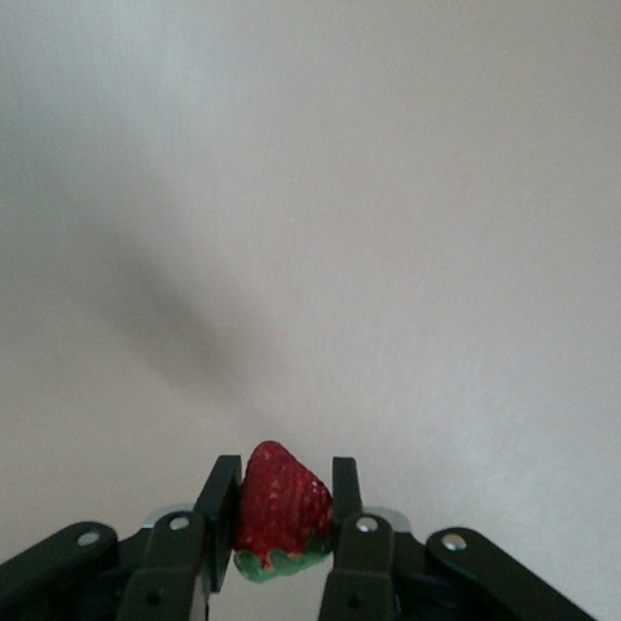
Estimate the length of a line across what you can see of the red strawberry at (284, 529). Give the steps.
Actual size ≈ 3.1 cm
Opposite edges: (280, 575), (292, 456)
Apparent size = √((292 - 280)² + (575 - 456)²) = 120 px
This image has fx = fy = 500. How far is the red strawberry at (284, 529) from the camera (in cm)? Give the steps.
Distance from the camera = focal length · actual size / apparent size = 500 · 3.1 / 120 = 12.9 cm
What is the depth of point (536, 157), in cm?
25.4
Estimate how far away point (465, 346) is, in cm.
25.9
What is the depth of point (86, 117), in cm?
23.3
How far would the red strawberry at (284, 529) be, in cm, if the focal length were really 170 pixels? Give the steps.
Distance from the camera = focal length · actual size / apparent size = 170 · 3.1 / 120 = 4.4 cm
